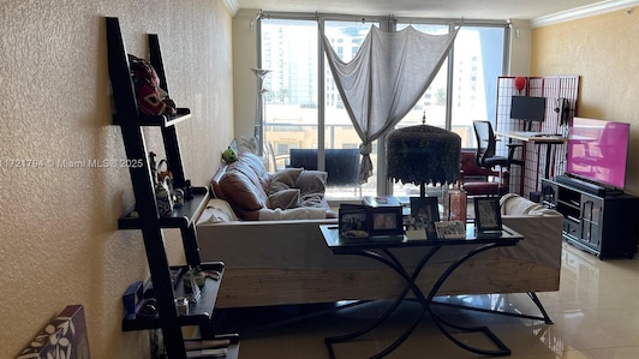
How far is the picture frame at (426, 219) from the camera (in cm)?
317.4
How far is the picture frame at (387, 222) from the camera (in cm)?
309.8
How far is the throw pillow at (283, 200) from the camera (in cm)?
502.0
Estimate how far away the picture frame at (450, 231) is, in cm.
313.3
